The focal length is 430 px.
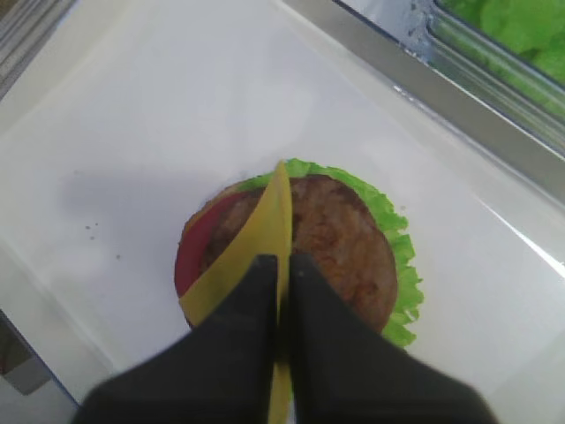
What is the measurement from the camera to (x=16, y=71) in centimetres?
26.8

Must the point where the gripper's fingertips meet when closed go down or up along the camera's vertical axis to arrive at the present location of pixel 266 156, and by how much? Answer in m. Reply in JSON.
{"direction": "up", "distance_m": 0.049}

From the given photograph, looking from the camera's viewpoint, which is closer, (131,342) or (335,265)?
(335,265)

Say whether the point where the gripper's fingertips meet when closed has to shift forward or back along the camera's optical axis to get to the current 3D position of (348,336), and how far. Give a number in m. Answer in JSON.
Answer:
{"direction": "back", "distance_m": 0.048}

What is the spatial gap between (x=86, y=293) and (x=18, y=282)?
0.145 ft

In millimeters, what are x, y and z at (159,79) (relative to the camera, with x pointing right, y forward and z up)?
(-78, 270, 74)

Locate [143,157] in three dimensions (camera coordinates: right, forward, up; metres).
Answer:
(-0.087, 0.266, 0.025)

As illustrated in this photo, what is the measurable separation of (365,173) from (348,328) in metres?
0.165

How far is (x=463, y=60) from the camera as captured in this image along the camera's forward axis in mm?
192

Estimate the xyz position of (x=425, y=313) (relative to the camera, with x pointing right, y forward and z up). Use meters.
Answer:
(0.072, 0.221, -0.058)

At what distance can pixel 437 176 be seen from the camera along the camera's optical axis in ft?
0.746

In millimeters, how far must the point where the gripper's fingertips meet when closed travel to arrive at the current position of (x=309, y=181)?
86

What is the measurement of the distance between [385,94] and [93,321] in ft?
0.708

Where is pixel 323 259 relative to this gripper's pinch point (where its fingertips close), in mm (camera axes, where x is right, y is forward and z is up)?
(18, 71, -2)

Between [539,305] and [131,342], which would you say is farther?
[131,342]

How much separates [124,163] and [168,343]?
0.364 feet

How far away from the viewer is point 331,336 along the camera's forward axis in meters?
0.075

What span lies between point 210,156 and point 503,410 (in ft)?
0.661

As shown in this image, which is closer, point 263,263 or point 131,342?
point 263,263

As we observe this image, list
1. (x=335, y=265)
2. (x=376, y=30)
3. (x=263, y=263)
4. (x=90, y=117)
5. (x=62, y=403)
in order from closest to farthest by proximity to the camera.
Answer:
(x=263, y=263) → (x=335, y=265) → (x=376, y=30) → (x=62, y=403) → (x=90, y=117)

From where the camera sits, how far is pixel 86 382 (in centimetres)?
24.6

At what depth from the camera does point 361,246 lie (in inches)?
7.52

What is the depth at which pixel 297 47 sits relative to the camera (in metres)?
0.254

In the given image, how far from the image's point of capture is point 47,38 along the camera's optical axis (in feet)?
0.867

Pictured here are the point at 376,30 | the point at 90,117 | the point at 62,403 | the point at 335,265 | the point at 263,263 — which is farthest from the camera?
the point at 90,117

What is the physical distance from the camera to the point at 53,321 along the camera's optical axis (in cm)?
26.1

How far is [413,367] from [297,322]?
0.102 feet
